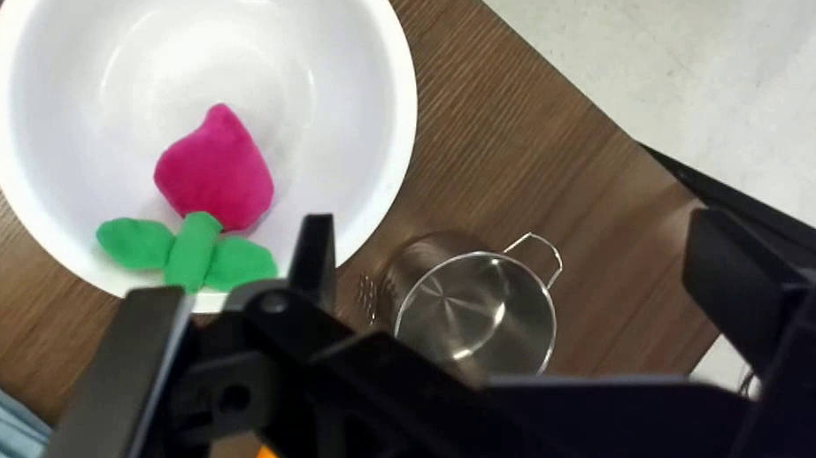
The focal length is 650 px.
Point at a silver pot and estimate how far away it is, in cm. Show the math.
Pixel: (466, 309)
Opposite edges: (376, 305), (552, 305)
Span in pixels = 552 − 376 = 176 px
Real span ≈ 11.2 cm
Depth = focal length × real span / span in pixels = 650 × 11.2 / 176 = 41.4 cm
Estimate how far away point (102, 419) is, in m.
0.088
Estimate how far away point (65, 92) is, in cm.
34.4
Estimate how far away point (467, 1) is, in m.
0.423
